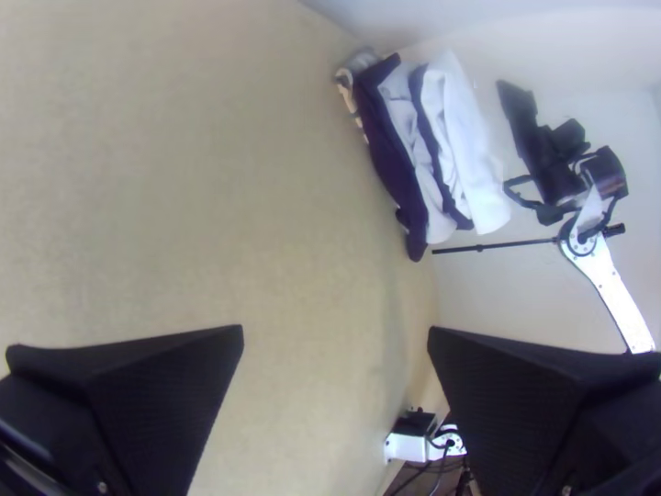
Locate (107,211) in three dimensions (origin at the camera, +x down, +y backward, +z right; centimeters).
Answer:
(-2.3, -16.2, -13.9)

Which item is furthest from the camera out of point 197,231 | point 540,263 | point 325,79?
point 540,263

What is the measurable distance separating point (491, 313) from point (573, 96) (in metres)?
0.918

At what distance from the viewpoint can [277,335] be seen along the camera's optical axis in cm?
27.1

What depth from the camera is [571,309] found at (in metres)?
0.992

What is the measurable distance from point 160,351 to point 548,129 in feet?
1.508

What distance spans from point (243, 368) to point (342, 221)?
0.684ft

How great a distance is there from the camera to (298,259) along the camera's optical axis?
1.001 ft

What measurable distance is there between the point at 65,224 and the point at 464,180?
46.6cm

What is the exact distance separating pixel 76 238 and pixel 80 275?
0.022 metres

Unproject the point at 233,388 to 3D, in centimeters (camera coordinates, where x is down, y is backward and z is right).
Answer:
(11.0, -22.3, -7.6)

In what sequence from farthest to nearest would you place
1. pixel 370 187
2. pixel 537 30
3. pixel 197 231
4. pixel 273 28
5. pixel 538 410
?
pixel 537 30
pixel 370 187
pixel 273 28
pixel 197 231
pixel 538 410

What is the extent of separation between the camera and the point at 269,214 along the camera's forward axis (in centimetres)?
28.0

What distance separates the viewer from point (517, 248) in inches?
41.17

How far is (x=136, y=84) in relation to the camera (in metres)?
0.176

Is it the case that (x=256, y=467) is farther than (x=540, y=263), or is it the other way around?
(x=540, y=263)

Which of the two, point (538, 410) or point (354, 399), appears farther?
point (354, 399)

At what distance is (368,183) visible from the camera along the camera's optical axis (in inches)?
17.42

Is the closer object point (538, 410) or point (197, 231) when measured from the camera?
point (538, 410)

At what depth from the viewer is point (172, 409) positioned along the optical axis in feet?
0.204

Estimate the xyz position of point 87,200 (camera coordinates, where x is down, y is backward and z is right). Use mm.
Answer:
(-30, -150, -148)

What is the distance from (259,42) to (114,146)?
0.675 feet

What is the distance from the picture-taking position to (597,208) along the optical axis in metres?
0.283
